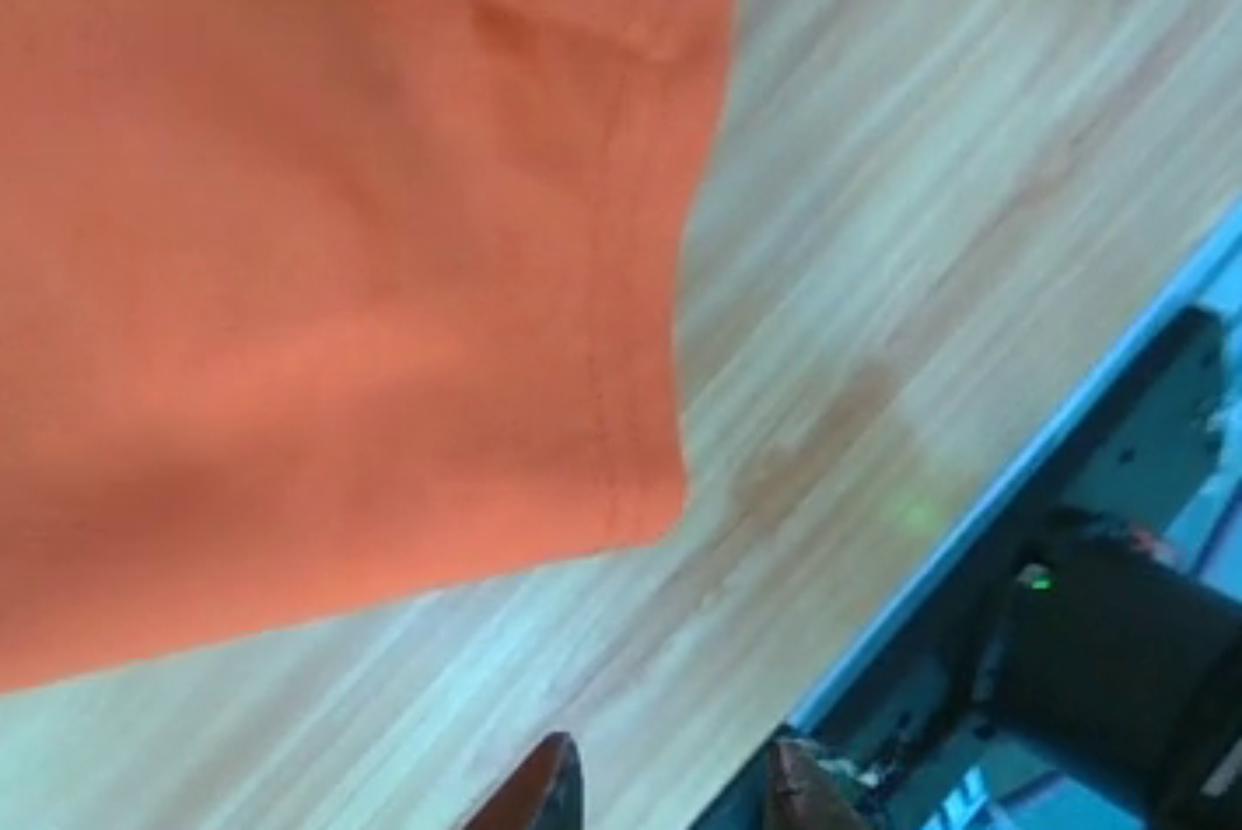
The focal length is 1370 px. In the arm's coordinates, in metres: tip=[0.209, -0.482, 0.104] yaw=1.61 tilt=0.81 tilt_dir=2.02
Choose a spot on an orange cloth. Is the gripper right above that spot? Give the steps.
Orange cloth: at (113, 169)
Spot straight below the gripper: (275, 500)
Offset right in the image: about -0.014 m
Offset up in the image: about 0.051 m
Image right, in the arm's axes = (cos(yaw), sin(yaw)) = (cos(1.61), sin(1.61)) = (-0.039, 0.999)
Image up, in the arm's axes = (-sin(yaw), cos(yaw)) = (-0.999, -0.039)
Move = offset right * image right + offset up * image up = -0.014 * (-0.039, 0.999) + 0.051 * (-0.999, -0.039) = (-0.050, -0.016) m
Target = tip + move = (0.209, -0.482) + (-0.050, -0.016) = (0.159, -0.498) m
Distance to move = sqrt((-0.050)^2 + (-0.016)^2) = 0.052 m
Lined up (within 0.02 m)? 0.052 >= 0.02, so no
